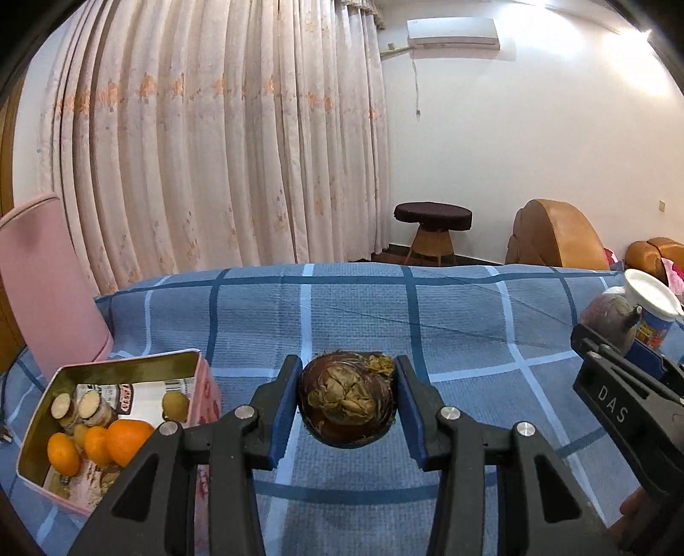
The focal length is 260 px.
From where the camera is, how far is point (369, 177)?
199.1 cm

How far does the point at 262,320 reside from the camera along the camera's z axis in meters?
0.257

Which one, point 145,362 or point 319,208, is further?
point 319,208

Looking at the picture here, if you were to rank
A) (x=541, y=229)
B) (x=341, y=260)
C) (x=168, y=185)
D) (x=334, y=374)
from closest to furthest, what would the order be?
1. (x=334, y=374)
2. (x=168, y=185)
3. (x=541, y=229)
4. (x=341, y=260)

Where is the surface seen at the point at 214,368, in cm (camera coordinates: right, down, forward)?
(-12.8, 7.2, 23.0)

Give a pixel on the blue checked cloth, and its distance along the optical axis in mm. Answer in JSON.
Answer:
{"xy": [385, 312], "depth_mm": 251}

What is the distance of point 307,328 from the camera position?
0.825ft

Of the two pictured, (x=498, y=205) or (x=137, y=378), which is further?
(x=498, y=205)

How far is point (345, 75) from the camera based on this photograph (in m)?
1.432

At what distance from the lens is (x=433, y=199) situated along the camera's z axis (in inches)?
88.01

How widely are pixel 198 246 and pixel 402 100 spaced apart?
2.150m

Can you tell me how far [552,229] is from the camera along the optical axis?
0.880 meters

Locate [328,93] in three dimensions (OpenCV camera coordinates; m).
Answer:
(-0.103, -1.309, 1.346)

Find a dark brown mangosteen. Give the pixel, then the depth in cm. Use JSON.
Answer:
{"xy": [346, 400], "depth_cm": 9.0}

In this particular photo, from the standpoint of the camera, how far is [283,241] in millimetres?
1307

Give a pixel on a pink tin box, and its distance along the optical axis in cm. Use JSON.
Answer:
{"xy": [205, 385], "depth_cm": 17.1}

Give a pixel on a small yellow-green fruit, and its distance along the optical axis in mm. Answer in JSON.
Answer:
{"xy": [175, 404], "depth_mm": 164}

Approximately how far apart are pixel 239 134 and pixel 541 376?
50.66 inches

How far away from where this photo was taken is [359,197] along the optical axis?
1.956 meters

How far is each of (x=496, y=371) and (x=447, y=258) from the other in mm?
1963

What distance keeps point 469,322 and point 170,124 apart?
113.7cm
